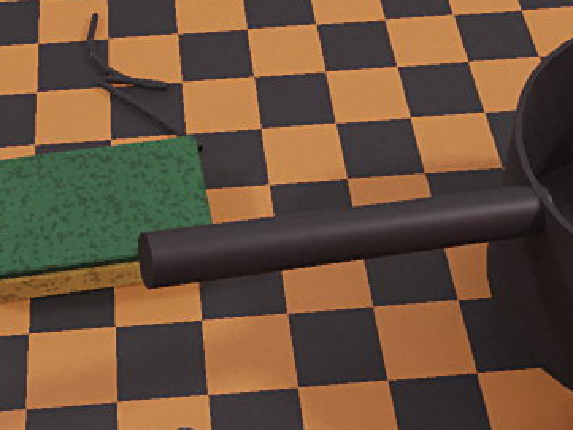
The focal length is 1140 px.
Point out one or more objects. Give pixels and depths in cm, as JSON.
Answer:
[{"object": "sponge", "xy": [81, 215], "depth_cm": 55.5}]

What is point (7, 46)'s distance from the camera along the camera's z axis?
669mm

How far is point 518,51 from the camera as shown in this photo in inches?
26.52

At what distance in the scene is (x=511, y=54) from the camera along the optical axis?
672mm

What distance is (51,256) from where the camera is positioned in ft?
1.767

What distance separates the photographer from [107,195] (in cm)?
56.4

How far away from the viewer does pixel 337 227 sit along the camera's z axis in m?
0.442
